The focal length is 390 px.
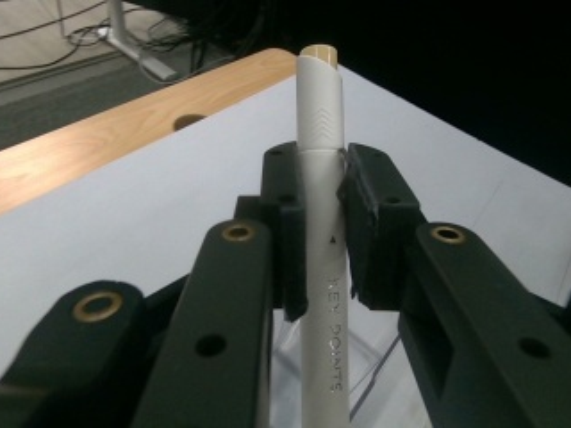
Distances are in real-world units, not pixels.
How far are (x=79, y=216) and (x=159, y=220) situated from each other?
64mm

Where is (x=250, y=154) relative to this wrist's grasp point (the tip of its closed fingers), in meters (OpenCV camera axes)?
(-0.044, -0.058, 0.303)

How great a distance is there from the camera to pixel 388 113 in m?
0.510

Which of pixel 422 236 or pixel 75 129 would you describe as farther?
pixel 75 129

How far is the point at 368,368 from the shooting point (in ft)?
0.895

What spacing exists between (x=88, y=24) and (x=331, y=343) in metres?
2.164

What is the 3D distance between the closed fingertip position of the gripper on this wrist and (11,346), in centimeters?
24.6

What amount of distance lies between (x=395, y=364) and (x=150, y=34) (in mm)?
1979

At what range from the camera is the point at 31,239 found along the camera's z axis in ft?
0.990

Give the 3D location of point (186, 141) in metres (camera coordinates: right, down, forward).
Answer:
(-0.103, -0.075, 0.407)

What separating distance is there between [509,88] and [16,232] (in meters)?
0.876

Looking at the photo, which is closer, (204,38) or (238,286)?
(238,286)

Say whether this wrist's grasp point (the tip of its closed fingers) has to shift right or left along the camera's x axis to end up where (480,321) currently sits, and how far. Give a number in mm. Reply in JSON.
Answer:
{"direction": "right", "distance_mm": 21}

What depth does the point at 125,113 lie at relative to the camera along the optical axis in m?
0.454

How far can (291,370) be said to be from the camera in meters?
0.264

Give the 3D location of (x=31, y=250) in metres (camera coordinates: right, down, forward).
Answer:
(-0.192, 0.028, 0.296)

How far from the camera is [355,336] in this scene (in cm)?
28.8

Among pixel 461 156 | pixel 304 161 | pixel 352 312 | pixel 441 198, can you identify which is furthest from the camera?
pixel 461 156

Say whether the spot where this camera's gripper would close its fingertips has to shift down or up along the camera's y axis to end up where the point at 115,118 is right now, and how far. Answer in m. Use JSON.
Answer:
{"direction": "up", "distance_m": 0.104}

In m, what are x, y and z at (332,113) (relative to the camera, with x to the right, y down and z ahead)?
(0.013, -0.027, 0.103)

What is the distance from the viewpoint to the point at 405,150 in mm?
458

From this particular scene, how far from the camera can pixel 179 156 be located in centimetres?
39.0

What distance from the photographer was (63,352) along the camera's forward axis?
54mm

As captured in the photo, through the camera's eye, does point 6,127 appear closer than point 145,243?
No

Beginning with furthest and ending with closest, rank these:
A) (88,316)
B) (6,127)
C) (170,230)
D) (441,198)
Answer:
(6,127) > (441,198) > (170,230) > (88,316)

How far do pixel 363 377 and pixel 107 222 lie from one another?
23.4cm

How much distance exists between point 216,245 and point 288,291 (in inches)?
0.82
